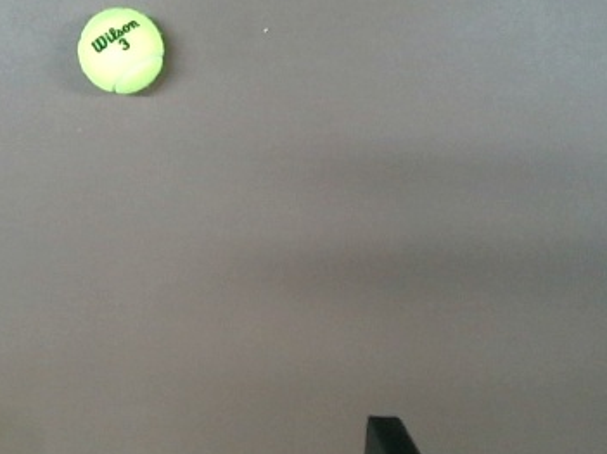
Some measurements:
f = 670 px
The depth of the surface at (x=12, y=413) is 616 mm.
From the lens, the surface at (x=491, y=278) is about 653 mm away.
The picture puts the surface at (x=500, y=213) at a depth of 641 mm.
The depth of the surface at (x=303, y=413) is 656 mm.
